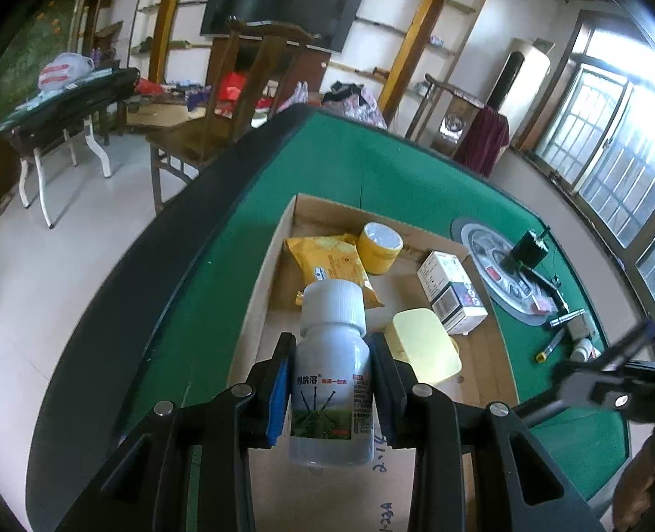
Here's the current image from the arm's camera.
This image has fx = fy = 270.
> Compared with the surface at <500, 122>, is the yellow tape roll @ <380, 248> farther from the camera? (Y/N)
N
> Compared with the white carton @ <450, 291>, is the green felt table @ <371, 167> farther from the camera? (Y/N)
Y
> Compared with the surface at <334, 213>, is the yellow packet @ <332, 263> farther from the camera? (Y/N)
N
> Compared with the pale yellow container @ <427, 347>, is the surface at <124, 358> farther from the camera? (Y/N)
N
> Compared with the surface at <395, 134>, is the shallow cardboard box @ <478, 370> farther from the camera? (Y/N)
N
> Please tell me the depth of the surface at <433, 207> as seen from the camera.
14.9 inches
